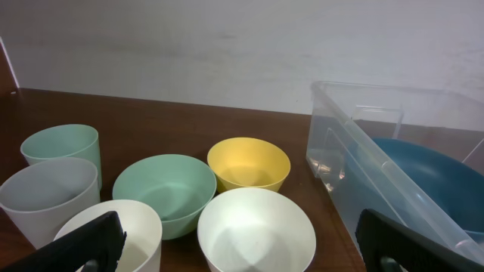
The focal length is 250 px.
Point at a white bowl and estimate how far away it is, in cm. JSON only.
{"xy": [258, 236], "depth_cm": 28.7}
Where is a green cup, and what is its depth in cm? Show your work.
Position in the image: (66, 140)
Endpoints: (31, 135), (100, 160)
Size in the image = √((100 − 31)² + (160 − 135)²) = 73 px
Physical size ≈ 8.2 cm
Depth = focal length × physical size / size in the image = 250 × 8.2 / 73 = 28.1 cm
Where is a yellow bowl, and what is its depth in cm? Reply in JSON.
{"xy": [249, 163], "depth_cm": 40.9}
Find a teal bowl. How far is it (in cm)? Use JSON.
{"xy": [169, 181], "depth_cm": 34.8}
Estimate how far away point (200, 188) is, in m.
0.331
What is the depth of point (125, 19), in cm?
52.9
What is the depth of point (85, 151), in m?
0.273
